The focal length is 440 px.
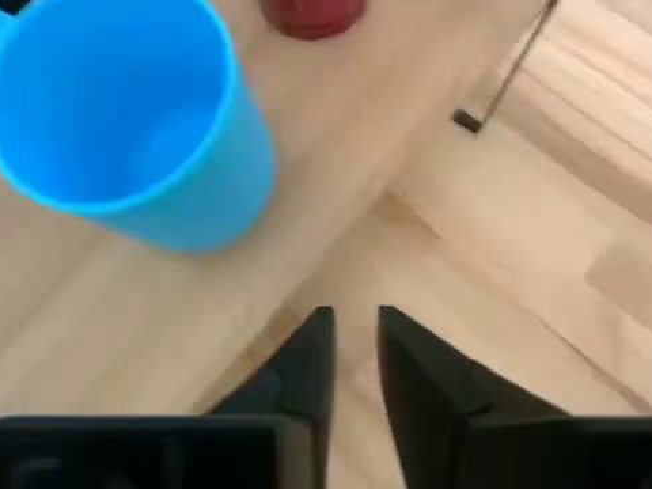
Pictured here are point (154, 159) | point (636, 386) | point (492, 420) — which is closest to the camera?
point (492, 420)

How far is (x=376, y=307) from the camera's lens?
1.161ft

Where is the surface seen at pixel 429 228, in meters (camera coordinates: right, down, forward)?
(0.086, -0.013, 0.365)

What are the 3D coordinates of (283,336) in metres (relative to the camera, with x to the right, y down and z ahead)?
(-0.035, 0.074, 0.355)

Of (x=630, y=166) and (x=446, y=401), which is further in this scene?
(x=630, y=166)

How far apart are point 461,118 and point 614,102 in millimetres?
130

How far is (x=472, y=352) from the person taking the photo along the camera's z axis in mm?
341

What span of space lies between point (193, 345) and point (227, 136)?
113mm

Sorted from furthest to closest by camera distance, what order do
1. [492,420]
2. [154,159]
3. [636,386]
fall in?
[636,386] → [154,159] → [492,420]

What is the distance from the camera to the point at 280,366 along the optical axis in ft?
0.24

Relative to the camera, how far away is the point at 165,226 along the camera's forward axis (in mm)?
154

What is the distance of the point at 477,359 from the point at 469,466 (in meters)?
0.30

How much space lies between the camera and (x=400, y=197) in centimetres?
37.3

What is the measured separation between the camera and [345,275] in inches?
14.26

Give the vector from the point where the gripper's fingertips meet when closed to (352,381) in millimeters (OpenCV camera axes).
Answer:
(12, 88, 234)

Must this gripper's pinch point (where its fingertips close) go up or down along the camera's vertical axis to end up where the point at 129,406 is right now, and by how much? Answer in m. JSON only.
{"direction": "down", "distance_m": 0.058}

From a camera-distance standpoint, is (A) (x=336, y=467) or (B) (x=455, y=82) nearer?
(B) (x=455, y=82)

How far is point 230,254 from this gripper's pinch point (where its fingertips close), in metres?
0.12

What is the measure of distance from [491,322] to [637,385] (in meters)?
0.11

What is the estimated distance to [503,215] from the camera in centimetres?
36.2

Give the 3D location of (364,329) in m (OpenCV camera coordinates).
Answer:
(0.031, 0.068, 0.351)

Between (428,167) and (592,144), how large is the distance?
0.14 m

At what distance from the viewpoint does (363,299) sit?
356 millimetres

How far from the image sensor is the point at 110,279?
222 mm

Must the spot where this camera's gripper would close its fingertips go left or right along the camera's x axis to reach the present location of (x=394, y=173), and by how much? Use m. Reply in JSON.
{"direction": "right", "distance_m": 0.025}

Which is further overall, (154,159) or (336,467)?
(336,467)

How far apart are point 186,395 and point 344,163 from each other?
0.14 metres
